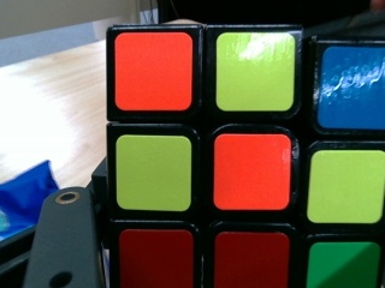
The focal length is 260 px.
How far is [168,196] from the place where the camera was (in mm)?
69

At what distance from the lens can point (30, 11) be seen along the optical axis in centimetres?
131.4

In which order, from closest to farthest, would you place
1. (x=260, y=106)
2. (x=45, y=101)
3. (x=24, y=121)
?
(x=260, y=106) → (x=24, y=121) → (x=45, y=101)

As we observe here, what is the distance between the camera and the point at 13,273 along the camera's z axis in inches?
2.48

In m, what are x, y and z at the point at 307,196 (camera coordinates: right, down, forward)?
(0.029, 0.013, 0.066)

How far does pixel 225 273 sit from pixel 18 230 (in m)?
0.160

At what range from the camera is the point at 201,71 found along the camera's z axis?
0.064 m

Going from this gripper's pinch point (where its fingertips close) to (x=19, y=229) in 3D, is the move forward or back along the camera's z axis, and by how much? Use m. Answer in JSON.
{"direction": "forward", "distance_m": 0.062}

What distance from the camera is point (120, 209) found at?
7.1 cm

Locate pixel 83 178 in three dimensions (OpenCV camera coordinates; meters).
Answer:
(-0.100, 0.032, 0.242)

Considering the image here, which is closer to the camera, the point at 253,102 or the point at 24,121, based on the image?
the point at 253,102

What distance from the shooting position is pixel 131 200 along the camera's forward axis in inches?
2.77

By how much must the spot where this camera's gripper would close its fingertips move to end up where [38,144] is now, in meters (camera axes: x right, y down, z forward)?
(-0.171, -0.001, 0.162)

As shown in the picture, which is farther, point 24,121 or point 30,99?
point 30,99

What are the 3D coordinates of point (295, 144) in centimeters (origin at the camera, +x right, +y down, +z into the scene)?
(2.5, 0.0, 6.4)

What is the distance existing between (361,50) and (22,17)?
5.350ft

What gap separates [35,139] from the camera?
0.278 m

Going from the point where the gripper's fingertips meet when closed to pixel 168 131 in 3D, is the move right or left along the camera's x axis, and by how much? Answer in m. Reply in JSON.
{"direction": "left", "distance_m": 0.019}

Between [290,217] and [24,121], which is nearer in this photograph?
[290,217]

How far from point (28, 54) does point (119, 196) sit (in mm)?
1834

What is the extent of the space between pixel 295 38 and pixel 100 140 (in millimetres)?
255

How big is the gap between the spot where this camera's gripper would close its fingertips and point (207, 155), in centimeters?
4.6

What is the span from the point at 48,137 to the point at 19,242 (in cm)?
24.4

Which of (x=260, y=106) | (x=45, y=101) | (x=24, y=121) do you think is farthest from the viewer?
(x=45, y=101)

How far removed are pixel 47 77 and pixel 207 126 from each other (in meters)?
0.392

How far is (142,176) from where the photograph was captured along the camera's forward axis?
0.227ft

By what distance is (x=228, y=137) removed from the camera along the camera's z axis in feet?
0.214
